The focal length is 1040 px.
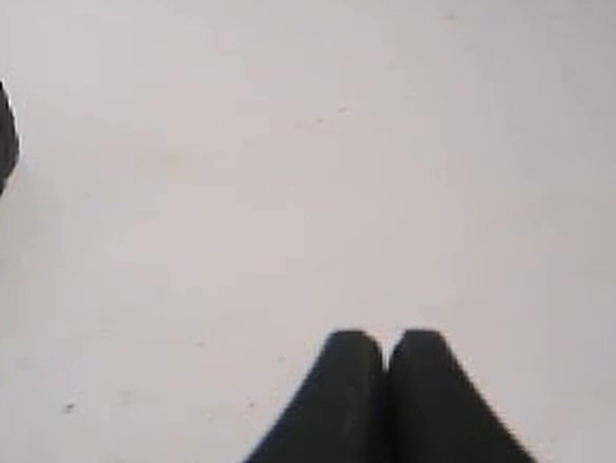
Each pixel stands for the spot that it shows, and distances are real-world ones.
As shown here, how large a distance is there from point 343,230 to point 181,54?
190 mm

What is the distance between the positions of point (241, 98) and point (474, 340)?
0.211 metres

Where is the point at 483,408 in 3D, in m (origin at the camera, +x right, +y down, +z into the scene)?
(0.016, 0.016, 0.097)

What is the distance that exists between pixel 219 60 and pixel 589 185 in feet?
0.727

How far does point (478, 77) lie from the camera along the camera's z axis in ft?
1.688

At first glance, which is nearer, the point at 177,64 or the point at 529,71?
the point at 529,71

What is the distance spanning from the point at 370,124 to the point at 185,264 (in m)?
0.121

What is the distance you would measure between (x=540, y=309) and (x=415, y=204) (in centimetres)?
8.1

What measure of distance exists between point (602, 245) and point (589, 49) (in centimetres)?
15.7

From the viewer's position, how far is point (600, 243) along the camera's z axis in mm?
406

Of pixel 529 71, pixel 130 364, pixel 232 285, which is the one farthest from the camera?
pixel 529 71

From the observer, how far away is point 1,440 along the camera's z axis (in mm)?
367

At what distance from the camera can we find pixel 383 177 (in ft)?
1.506

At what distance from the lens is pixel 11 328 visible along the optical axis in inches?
16.27

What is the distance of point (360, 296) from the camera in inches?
15.72

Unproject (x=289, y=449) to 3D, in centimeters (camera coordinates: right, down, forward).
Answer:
(-0.1, 1.8, 9.0)

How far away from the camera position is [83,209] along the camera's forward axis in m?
0.470

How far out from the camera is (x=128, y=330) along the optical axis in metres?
0.402

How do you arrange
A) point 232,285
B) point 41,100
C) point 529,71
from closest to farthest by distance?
point 232,285
point 529,71
point 41,100

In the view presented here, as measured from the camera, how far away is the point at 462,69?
0.524 meters

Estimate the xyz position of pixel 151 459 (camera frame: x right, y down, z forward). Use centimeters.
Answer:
(-5.1, 7.4, 35.1)

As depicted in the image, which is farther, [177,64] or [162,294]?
[177,64]

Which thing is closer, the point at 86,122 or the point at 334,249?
the point at 334,249
